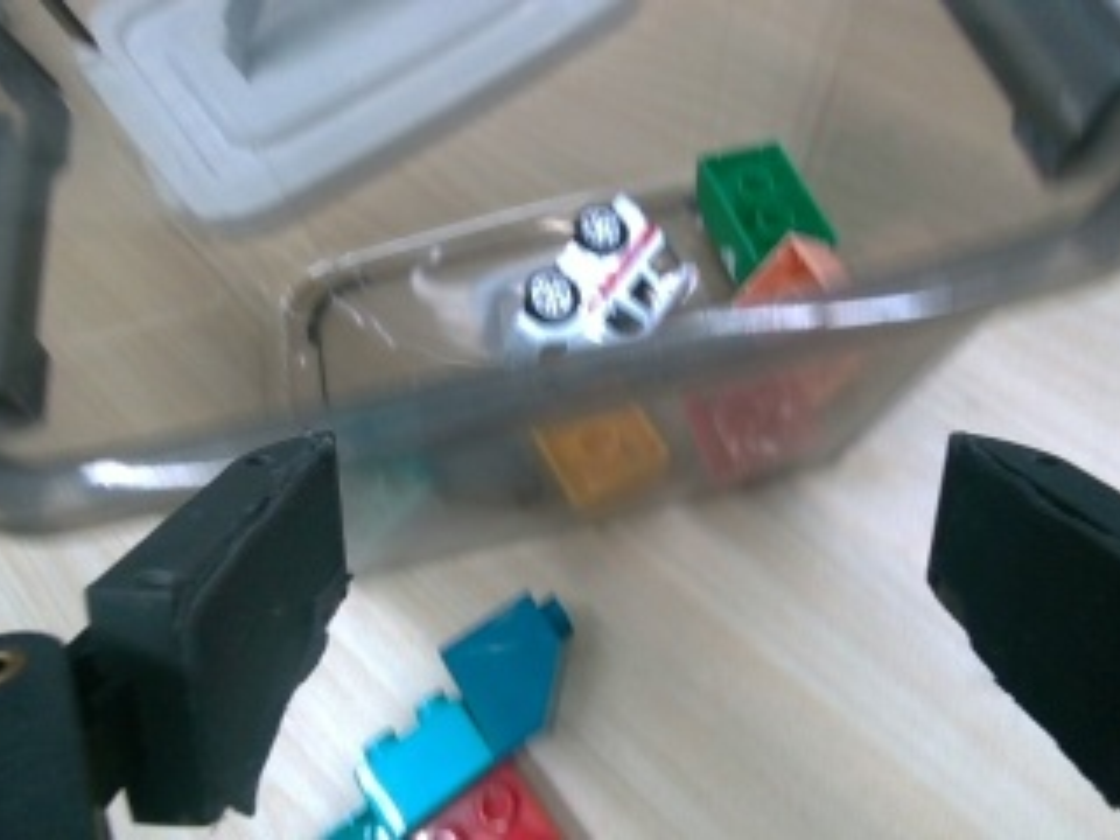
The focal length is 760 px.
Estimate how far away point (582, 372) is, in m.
0.120
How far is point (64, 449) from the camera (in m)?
0.160
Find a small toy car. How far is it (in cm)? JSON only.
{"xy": [603, 295], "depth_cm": 23.1}
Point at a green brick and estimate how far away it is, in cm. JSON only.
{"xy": [757, 204], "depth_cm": 26.2}
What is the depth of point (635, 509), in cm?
24.2
